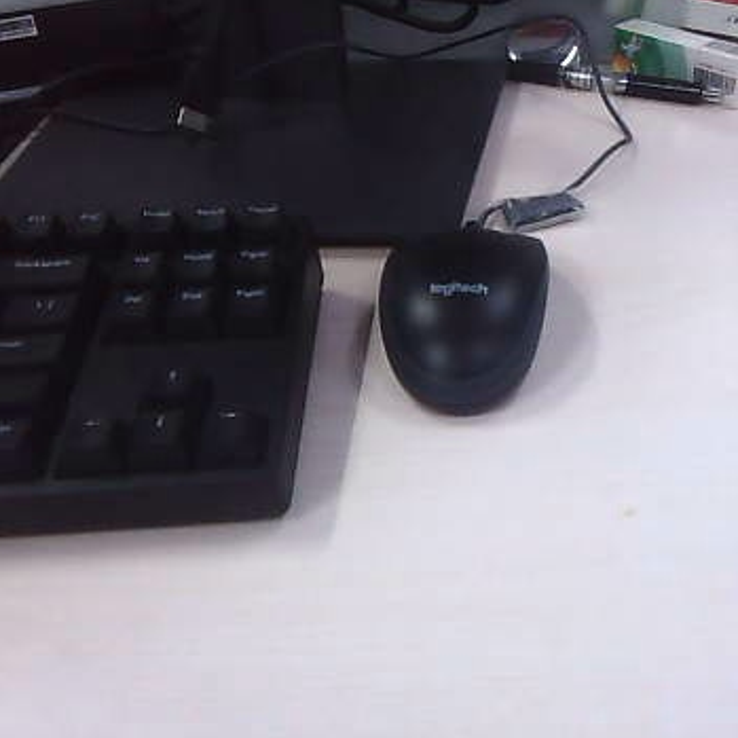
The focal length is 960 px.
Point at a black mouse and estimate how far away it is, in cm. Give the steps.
Pixel: (464, 290)
Endpoints: (378, 304), (539, 334)
Span in pixels = sqrt((539 - 378)**2 + (334 - 304)**2) = 164 px
Actual span ~ 5.8 cm
Distance = focal length * actual span / span in pixels = 960 * 5.8 / 164 = 34.0 cm
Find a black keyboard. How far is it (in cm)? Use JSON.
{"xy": [37, 373], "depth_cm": 29.9}
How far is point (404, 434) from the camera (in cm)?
32.4
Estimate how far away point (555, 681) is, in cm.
24.5
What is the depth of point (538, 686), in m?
0.245
